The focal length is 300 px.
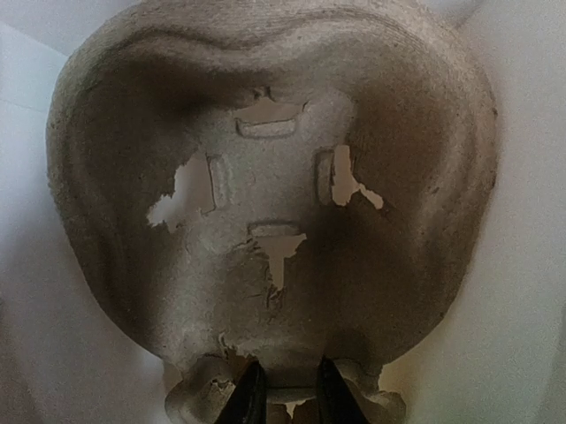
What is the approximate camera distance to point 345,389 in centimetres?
7.1

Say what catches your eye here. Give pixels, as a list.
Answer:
- grey pulp cup carrier (265, 177)

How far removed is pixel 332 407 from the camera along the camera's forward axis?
64 millimetres

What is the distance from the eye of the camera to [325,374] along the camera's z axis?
8.0cm
